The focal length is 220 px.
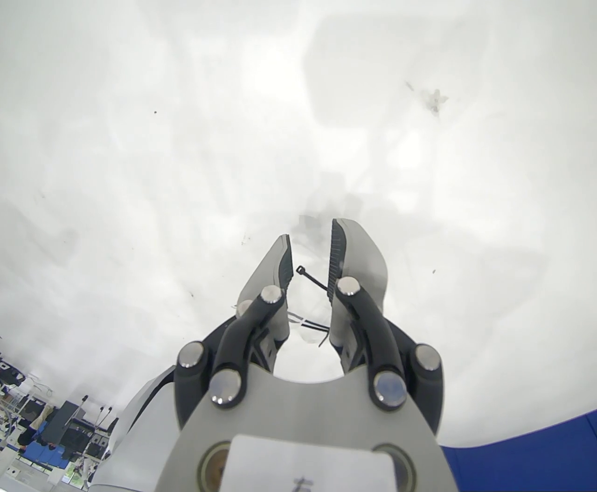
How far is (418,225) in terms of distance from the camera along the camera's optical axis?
13.2 cm

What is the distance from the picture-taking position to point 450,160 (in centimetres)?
10.9

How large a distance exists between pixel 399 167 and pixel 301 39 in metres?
0.072

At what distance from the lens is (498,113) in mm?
95

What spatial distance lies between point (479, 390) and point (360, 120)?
316 millimetres

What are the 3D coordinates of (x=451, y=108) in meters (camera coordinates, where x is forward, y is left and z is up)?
(0.096, -0.062, 0.056)

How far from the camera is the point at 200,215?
14.7cm

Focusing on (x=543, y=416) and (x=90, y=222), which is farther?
(x=543, y=416)

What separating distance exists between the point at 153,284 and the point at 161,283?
0.010m

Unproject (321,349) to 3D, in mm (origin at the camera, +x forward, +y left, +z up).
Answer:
(226, -13, -116)

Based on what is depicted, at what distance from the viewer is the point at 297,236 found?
0.147m

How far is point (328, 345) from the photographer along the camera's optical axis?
219mm

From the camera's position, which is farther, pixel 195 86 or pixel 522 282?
pixel 522 282

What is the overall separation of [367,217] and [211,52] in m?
0.113

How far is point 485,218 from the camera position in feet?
0.407

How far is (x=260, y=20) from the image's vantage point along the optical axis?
0.085m

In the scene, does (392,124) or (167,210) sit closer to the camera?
(392,124)
